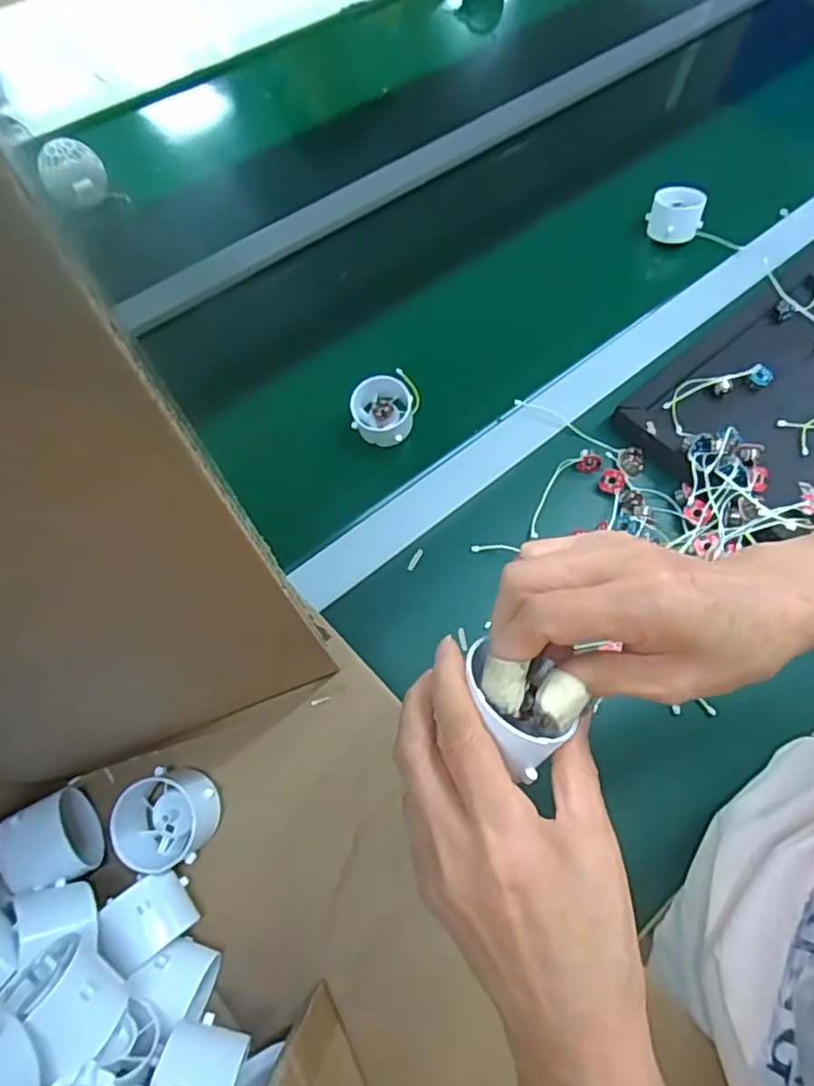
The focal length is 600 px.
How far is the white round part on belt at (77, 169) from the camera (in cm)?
63.0
